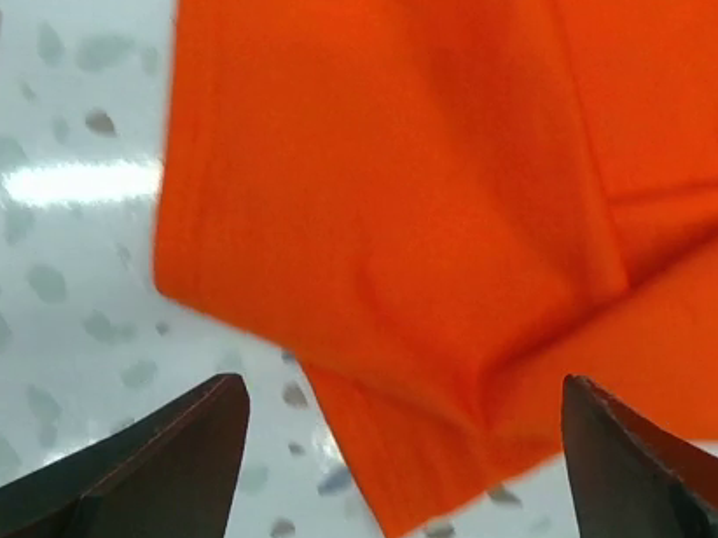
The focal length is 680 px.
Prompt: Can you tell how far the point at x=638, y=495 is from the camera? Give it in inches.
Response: Around 3.5 inches.

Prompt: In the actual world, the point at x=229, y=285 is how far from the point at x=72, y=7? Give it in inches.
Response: Around 4.7 inches.

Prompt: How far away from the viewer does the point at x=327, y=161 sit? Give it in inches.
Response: Around 10.7 inches.

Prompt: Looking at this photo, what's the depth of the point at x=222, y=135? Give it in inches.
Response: Around 10.6 inches.

